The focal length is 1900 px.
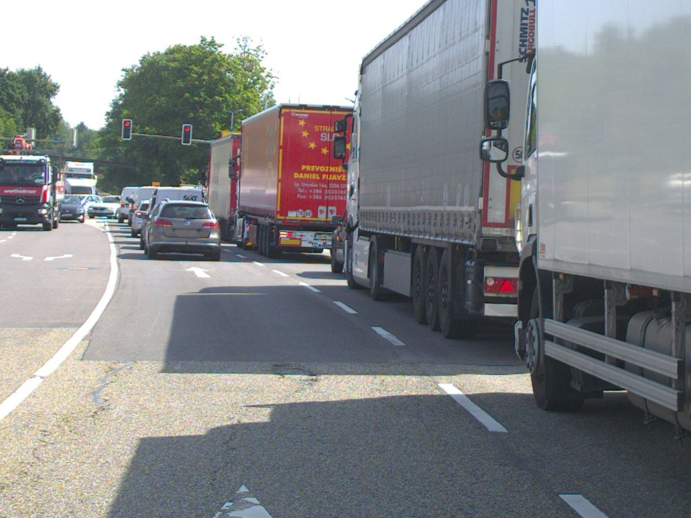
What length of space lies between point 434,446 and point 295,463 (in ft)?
4.23

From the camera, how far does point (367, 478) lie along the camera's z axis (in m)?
10.7

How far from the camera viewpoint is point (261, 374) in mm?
16916

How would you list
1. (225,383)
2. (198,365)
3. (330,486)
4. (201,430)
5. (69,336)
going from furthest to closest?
(69,336)
(198,365)
(225,383)
(201,430)
(330,486)

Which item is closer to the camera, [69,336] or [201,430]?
[201,430]

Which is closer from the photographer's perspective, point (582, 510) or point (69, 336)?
point (582, 510)

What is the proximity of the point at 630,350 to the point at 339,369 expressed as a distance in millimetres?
6830

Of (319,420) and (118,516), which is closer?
(118,516)

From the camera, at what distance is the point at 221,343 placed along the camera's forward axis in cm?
2027

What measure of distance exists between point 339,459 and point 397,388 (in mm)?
4617

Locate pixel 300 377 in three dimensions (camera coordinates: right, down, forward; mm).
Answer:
(-396, 1039, 16723)

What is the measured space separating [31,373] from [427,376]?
11.5ft

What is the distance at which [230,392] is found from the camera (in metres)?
15.4

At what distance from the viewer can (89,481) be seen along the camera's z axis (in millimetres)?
10459

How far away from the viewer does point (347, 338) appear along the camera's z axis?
839 inches

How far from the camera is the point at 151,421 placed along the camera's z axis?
13.2 metres

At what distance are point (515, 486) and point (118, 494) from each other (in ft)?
7.26

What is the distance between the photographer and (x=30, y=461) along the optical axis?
11100mm

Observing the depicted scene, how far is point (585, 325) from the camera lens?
13336mm

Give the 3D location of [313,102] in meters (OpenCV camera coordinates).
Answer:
(-0.82, -3.93, 47.96)

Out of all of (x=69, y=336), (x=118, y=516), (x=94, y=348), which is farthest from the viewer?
(x=69, y=336)

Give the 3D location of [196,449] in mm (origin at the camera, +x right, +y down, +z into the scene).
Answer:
(-921, 1175, 11808)

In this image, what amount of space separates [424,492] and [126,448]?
235cm
